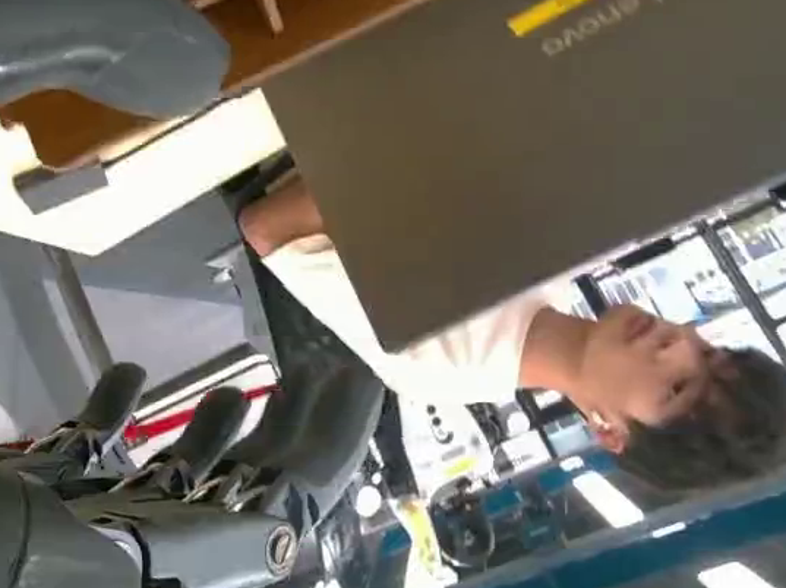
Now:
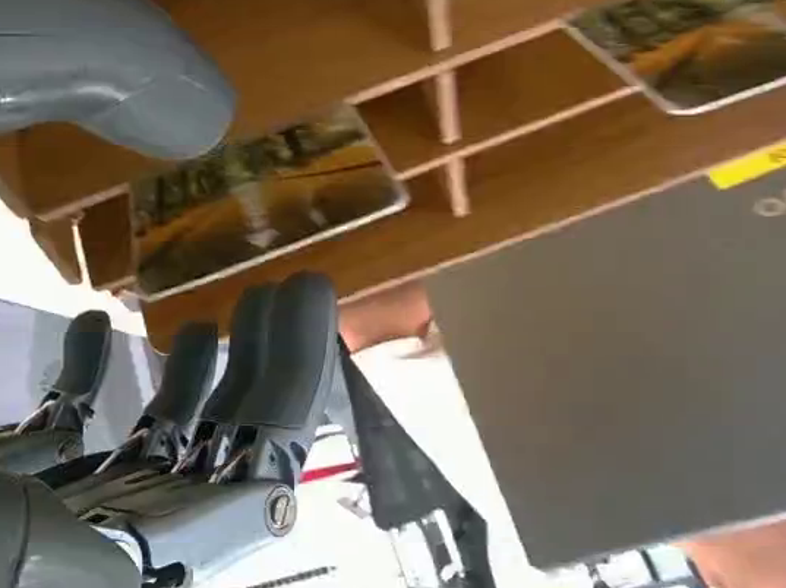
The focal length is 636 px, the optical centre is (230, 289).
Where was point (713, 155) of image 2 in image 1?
out of view
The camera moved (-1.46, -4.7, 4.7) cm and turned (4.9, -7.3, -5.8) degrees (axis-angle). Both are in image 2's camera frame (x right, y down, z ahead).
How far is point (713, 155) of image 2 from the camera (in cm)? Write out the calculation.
Same point in image 1: out of view, so can't triangulate
Estimated depth ~ 17.1 cm
